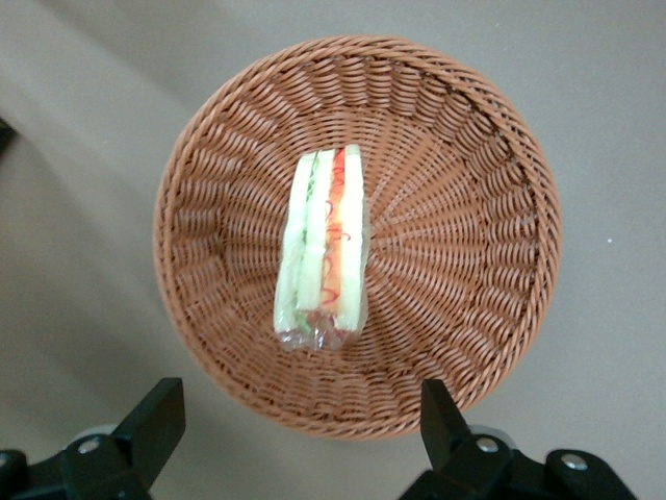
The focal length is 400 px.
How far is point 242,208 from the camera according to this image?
1.098 feet

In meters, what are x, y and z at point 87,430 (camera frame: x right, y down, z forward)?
(-0.239, 0.169, 0.387)

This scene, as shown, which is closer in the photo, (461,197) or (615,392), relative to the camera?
(461,197)

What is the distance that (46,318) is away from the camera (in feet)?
1.23

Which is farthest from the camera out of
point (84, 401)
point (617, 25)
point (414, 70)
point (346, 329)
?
point (84, 401)

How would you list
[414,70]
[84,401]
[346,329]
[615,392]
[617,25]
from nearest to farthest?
1. [346,329]
2. [414,70]
3. [617,25]
4. [615,392]
5. [84,401]

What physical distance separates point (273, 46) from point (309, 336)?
0.24 meters

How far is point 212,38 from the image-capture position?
32.9cm

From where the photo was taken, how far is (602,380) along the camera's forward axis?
1.123 ft

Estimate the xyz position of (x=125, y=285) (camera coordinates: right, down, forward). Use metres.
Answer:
(-0.191, 0.028, 0.364)

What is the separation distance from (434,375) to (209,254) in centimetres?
20.7

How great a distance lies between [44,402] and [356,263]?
1.159 feet

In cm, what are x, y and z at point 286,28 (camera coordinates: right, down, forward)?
(-4.0, -18.3, 32.4)

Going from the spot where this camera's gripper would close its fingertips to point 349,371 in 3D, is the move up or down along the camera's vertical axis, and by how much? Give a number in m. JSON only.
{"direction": "down", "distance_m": 0.046}

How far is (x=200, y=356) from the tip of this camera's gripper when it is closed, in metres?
0.17

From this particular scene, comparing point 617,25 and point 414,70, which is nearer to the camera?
point 414,70

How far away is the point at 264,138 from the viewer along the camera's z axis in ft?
1.06

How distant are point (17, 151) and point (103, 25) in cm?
13.4

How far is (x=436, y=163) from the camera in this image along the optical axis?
31.5cm

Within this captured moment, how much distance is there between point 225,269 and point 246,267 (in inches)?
0.78

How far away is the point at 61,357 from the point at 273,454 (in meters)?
0.22

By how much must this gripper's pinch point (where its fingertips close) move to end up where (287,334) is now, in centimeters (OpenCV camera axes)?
(-1.4, -0.9, 5.8)

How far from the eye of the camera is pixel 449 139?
31.0cm

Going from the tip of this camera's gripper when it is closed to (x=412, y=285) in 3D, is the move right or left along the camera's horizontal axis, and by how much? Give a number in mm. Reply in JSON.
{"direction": "right", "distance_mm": 74}

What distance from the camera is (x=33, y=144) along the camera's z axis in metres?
0.35

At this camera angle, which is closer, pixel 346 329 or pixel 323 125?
pixel 346 329

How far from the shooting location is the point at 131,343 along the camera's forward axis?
0.37m
